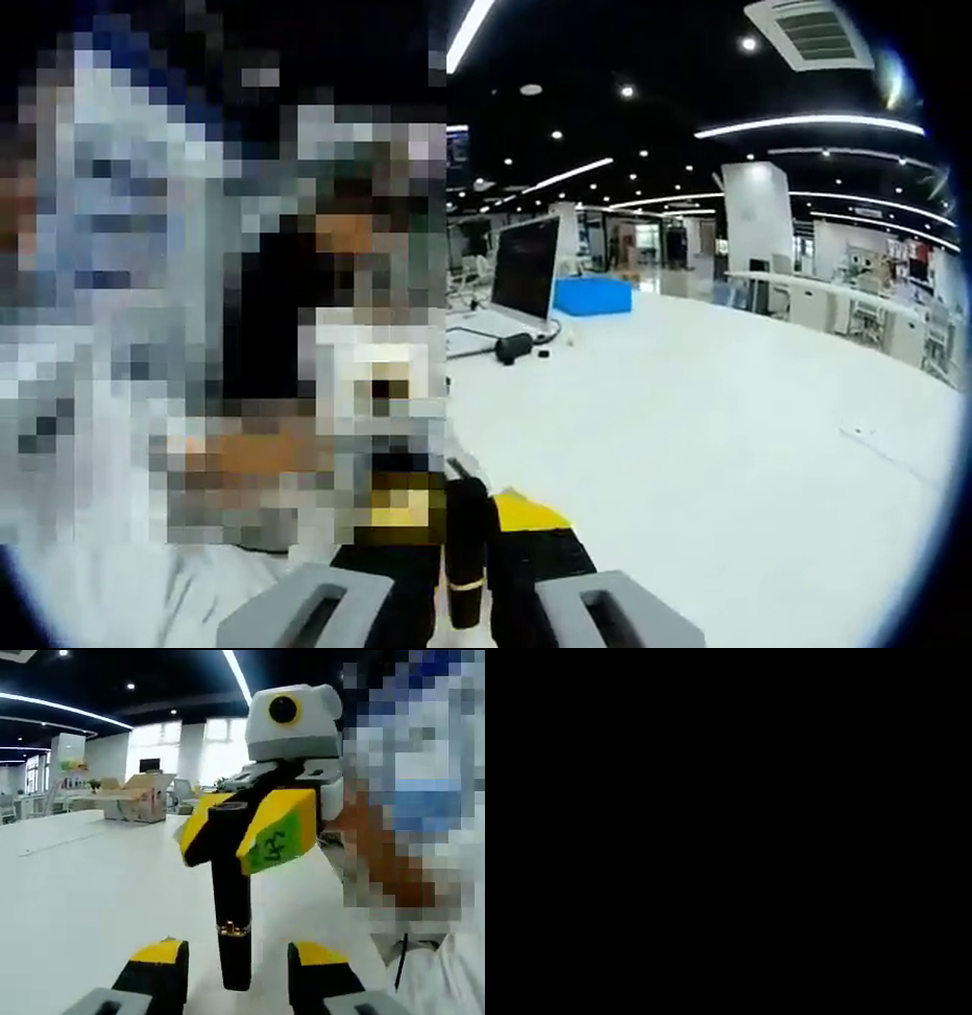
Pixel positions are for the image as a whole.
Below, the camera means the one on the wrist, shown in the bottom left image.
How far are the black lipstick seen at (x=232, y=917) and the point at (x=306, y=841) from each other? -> It's about 4.8 centimeters.
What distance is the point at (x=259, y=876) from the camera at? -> The point at (x=259, y=876) sits about 32.8 centimeters away.
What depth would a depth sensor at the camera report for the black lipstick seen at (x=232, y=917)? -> 9.1 centimeters.
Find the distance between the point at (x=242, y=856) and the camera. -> Estimated at 7.1 centimeters.
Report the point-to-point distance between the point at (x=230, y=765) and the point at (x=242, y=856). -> I get 466.8 centimeters.
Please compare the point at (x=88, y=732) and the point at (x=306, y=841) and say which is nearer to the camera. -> It's the point at (x=306, y=841).
